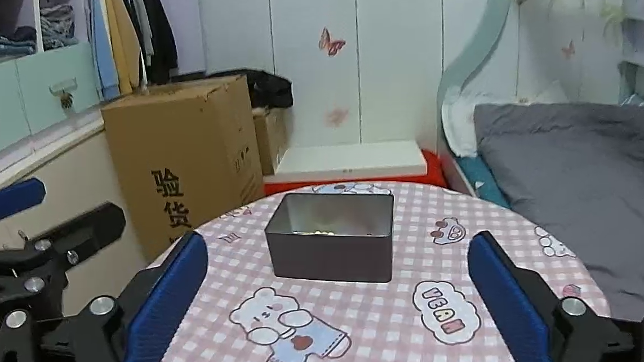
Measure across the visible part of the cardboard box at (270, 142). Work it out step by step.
Physical span ≈ 26.4 cm
Edges: (269, 108), (272, 173)
Apparent span = sqrt((272 - 269)^2 + (173 - 108)^2) = 65 px
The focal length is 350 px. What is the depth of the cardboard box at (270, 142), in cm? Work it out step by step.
Distance = focal length * physical span / apparent span = 350 * 26.4 / 65 = 142.2 cm
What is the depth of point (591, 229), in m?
0.68
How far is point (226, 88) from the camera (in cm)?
103.5
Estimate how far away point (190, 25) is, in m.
1.47
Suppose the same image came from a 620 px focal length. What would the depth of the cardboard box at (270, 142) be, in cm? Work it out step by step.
Distance = focal length * physical span / apparent span = 620 * 26.4 / 65 = 251.8 cm
